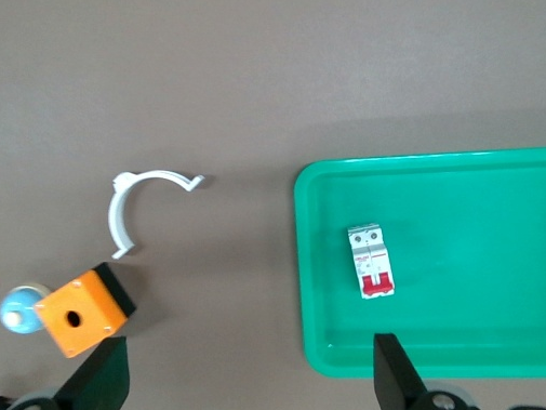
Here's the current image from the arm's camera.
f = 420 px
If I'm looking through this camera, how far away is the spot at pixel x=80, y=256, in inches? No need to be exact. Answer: Approximately 22 in.
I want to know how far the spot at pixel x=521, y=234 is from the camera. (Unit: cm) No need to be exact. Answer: Close to 48 cm.
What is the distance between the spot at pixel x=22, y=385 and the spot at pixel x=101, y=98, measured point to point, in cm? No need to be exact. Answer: Close to 43 cm.
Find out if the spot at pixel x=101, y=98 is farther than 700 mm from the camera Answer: No
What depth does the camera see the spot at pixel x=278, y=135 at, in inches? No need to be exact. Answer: Approximately 19 in.
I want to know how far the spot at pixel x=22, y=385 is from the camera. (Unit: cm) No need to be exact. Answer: Looks like 61 cm.
